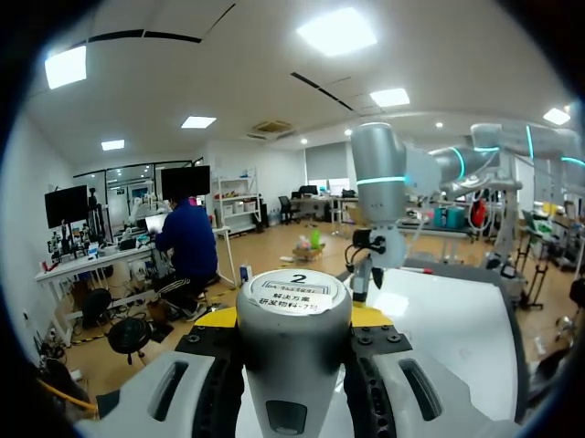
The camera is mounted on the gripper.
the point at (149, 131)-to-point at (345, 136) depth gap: 2.0 metres
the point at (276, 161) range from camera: 5.6 metres
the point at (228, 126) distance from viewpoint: 3.6 metres
